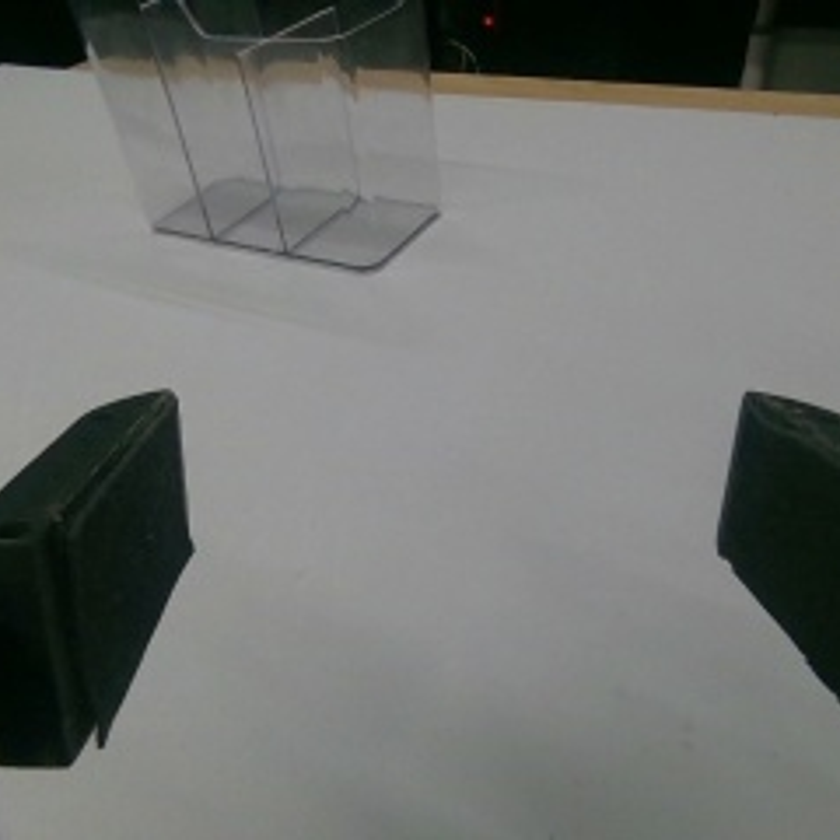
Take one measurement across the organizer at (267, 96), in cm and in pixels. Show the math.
True size ~ 13.2 cm
Edges: (120, 134), (432, 134)
Size in pixels = 432 - 120 = 312 px
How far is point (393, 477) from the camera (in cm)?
21.1
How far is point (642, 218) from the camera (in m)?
0.302
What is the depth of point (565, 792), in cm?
14.2
